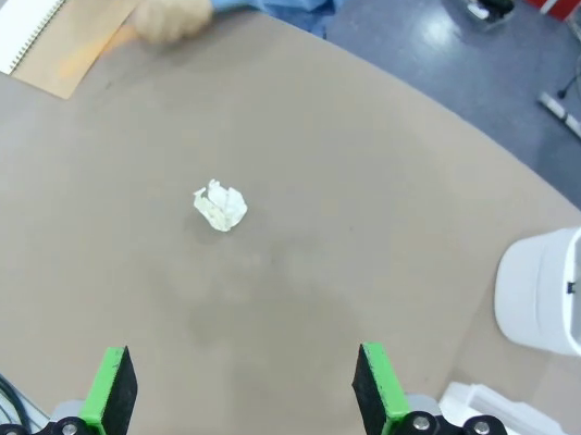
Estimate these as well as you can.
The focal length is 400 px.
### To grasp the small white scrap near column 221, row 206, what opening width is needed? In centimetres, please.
5.2

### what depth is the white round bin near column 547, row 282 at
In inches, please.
12.0

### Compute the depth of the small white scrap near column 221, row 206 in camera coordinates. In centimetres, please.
42.0

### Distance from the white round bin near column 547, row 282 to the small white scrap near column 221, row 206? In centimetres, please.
34.7

